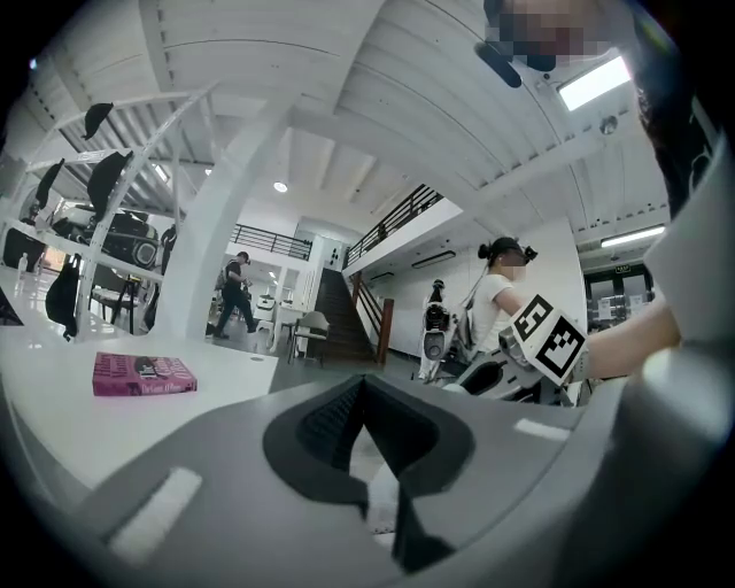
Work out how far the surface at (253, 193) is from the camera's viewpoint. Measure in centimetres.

~542.0 cm

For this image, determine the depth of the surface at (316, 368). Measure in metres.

~2.306 m

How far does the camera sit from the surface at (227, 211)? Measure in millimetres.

~815 mm

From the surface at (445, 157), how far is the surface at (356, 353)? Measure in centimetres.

~346.3 cm

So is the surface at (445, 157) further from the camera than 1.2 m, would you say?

yep

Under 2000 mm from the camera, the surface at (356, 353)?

nope

